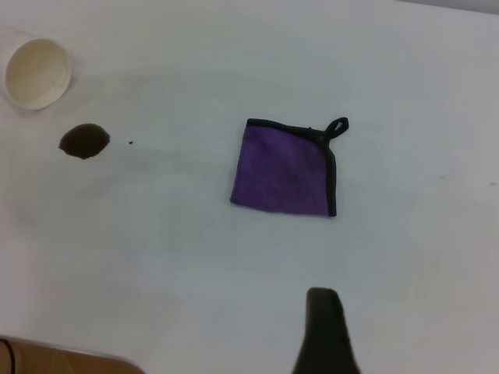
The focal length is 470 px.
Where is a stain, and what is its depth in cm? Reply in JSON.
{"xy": [83, 141], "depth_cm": 57.2}
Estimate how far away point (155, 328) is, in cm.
46.4
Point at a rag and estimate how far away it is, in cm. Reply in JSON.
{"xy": [284, 167], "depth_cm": 55.0}
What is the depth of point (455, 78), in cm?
63.6
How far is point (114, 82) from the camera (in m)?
0.62
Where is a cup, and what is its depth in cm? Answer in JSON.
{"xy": [35, 73], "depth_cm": 59.3}
